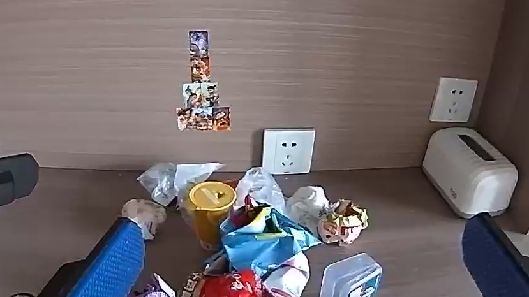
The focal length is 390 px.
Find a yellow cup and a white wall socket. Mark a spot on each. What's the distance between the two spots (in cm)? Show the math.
Yellow cup: at (208, 202), depth ≈ 45.0 cm
White wall socket: at (287, 147), depth ≈ 65.1 cm
Offset in the image plane ≈ 9.9 cm
Depth offset = 65.1 − 45.0 = 20.1 cm
Distance = √(offset in the image plane² + depth offset²) = √(9.9² + 20.1²) = 22.4 cm
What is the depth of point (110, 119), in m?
0.581
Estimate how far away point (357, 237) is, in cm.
54.4
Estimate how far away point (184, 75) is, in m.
0.575
